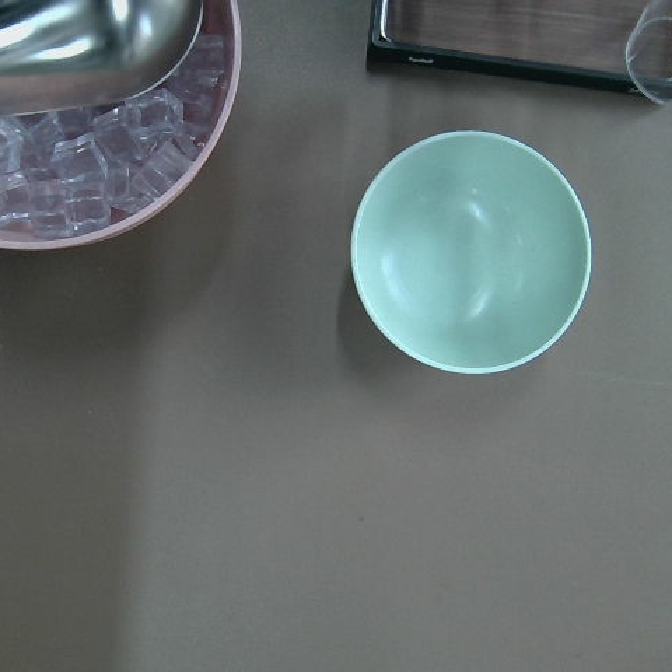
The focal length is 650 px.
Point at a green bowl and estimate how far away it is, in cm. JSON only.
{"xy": [471, 241], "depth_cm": 40.4}
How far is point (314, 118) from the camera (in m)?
0.410
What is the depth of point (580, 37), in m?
0.418
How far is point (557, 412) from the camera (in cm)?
41.1
